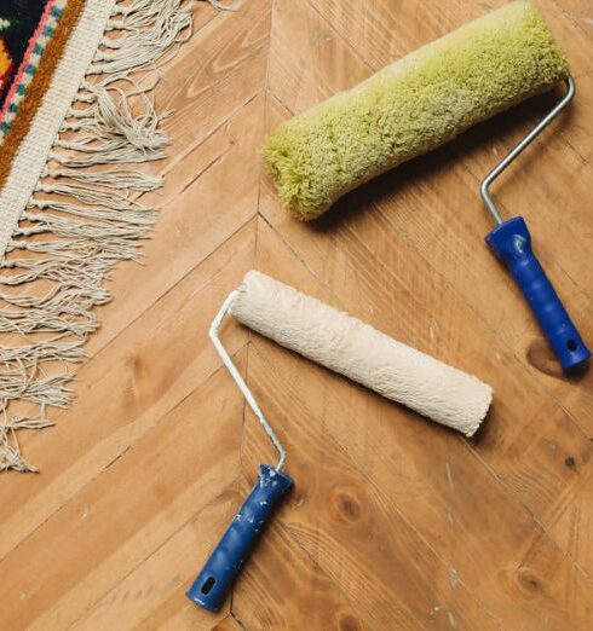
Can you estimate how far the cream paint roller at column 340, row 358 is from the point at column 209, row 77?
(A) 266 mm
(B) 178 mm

A

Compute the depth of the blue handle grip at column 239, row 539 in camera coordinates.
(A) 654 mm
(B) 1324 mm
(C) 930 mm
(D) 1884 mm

C

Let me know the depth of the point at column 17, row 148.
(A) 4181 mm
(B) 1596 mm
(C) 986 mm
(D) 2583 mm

C

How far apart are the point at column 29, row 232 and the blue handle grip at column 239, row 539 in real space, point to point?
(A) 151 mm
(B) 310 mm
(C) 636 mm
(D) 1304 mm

B

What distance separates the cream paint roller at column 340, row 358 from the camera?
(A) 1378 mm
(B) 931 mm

B

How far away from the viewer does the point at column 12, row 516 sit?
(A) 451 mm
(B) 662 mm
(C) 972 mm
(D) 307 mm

C

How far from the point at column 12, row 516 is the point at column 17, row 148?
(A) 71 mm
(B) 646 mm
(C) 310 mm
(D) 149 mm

C

